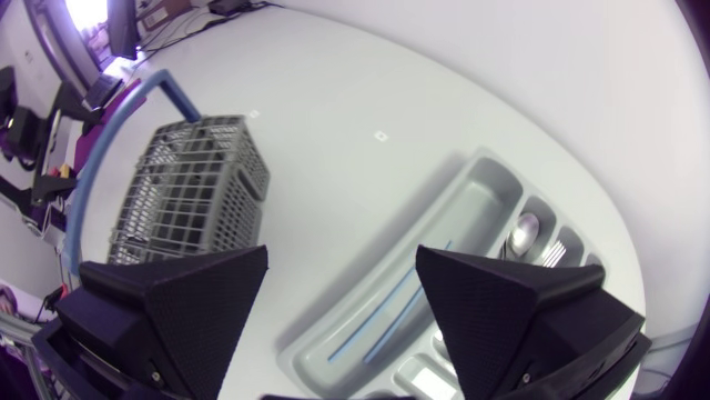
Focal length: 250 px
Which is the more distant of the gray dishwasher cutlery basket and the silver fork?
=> the silver fork
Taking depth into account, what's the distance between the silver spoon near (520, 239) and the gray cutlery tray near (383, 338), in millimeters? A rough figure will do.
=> approx. 209 millimeters
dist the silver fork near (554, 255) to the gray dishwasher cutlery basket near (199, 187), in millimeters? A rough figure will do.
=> approx. 433 millimeters
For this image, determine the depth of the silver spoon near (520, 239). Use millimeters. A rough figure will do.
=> approx. 261 millimeters
